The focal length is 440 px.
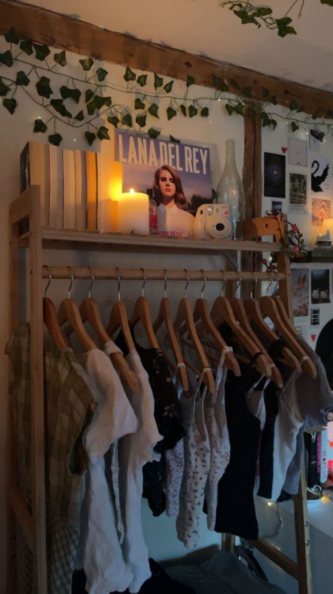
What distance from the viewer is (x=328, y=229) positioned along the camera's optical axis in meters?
2.00

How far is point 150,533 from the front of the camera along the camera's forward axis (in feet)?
5.55

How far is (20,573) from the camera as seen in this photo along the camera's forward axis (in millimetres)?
1351

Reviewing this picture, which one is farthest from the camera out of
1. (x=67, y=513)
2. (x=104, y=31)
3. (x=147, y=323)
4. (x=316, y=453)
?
(x=316, y=453)

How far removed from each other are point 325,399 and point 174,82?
128cm

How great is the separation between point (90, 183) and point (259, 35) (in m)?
0.83

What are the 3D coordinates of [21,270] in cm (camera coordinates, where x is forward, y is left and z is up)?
(144, 48, 9)

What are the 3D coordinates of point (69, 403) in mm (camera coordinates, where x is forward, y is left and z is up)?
(1052, 235, -256)

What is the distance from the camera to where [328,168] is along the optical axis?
6.79ft

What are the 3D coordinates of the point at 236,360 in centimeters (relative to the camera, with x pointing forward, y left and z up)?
(126, -20, -18)

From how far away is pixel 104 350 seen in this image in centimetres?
118

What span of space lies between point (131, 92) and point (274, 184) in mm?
723

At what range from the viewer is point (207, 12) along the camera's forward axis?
1404mm

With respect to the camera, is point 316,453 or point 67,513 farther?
point 316,453

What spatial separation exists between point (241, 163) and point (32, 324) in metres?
1.17

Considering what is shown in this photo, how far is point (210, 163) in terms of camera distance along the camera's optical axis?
1.76 meters

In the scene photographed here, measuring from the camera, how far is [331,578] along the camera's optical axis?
1517mm

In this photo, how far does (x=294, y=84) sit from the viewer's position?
1.95 metres

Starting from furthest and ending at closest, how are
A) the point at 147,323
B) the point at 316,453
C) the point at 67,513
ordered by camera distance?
1. the point at 316,453
2. the point at 147,323
3. the point at 67,513

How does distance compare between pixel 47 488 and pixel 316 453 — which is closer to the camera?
pixel 47 488

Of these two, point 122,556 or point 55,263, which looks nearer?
point 122,556

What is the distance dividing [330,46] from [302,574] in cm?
190

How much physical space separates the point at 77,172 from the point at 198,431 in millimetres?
863
